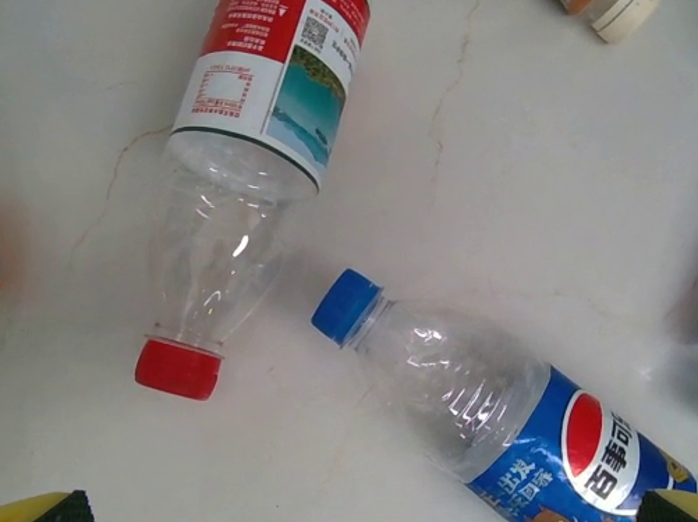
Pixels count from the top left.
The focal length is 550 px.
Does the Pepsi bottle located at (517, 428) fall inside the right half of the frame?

yes

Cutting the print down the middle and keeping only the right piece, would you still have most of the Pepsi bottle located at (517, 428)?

yes

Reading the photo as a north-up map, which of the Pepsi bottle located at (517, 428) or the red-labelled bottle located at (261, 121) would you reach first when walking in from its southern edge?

the Pepsi bottle

